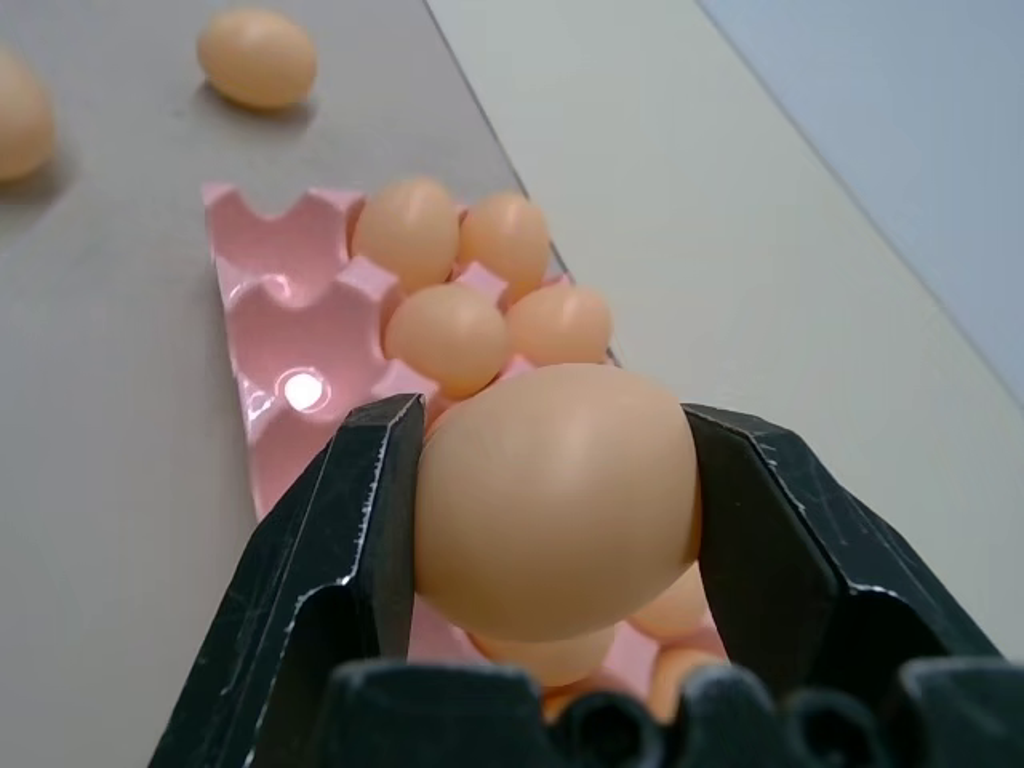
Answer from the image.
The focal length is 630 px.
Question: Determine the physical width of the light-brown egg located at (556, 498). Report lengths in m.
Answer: Approximately 0.038 metres

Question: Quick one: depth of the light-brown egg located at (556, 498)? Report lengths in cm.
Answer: Approximately 7.9 centimetres

